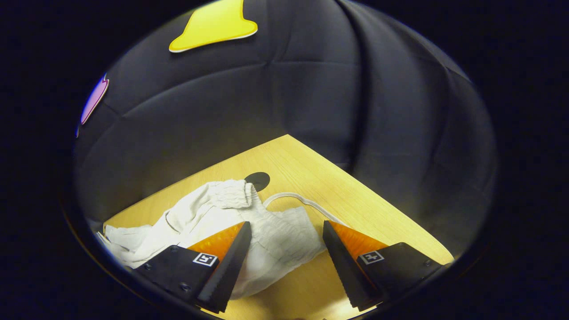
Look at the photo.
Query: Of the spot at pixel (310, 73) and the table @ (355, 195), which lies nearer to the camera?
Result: table @ (355, 195)
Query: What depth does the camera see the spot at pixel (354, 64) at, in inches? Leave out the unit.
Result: 9.9
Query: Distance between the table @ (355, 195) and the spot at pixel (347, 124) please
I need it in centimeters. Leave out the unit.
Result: 27.9
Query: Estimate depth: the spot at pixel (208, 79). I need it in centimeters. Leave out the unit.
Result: 17.0
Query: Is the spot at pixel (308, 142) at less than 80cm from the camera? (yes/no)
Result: yes
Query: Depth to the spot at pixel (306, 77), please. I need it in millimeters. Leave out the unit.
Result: 249
